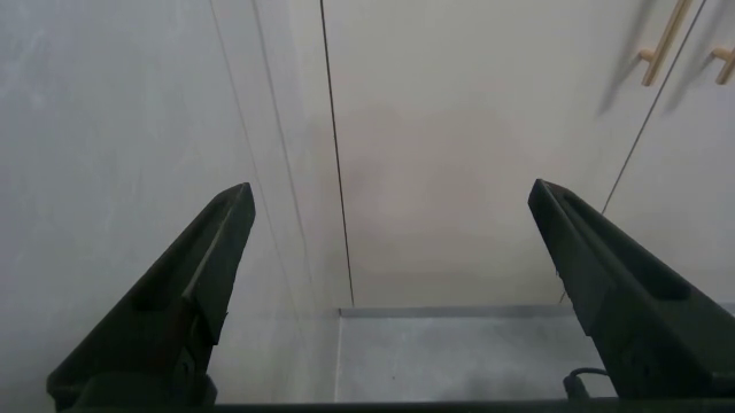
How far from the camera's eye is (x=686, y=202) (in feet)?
1.817

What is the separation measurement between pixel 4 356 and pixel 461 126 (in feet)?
1.490

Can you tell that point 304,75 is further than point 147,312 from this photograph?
Yes

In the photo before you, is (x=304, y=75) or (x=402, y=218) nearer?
(x=304, y=75)

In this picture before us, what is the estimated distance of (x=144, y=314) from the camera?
7.8 cm

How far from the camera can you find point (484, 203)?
1.826 ft

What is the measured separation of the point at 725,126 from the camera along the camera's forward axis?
18.70 inches

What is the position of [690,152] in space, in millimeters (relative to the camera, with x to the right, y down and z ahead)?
(438, -78, 498)

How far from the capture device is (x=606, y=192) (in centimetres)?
54.2

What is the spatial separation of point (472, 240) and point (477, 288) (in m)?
0.132

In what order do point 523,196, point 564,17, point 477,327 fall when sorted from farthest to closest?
point 477,327, point 523,196, point 564,17

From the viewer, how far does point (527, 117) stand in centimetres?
46.7

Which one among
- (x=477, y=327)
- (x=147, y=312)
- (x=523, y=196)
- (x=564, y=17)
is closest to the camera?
(x=147, y=312)

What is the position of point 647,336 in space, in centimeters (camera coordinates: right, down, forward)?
(5.8, 2.6, 7.6)

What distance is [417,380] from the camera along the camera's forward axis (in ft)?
2.310

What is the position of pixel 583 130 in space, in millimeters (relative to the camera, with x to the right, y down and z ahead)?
(281, -103, 479)

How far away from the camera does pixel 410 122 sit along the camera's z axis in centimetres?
47.0

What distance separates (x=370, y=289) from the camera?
0.693m

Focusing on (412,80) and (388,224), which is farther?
(388,224)

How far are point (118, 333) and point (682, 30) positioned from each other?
0.559 metres

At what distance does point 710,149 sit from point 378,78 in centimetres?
45.9

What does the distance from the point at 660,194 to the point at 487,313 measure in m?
0.392

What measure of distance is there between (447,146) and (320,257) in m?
0.244
